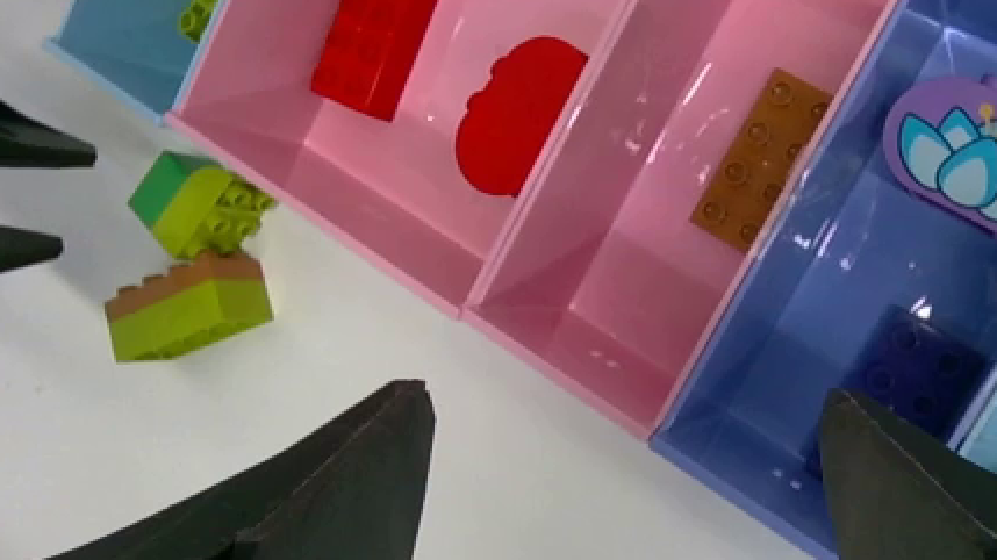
The narrow pink tray @ (605,289) sits, compared with the blue tray @ (858,254), to the left in the photo.
For it to be horizontally centred in the picture, the orange-brown lego @ (735,207) would have to travel to the left.
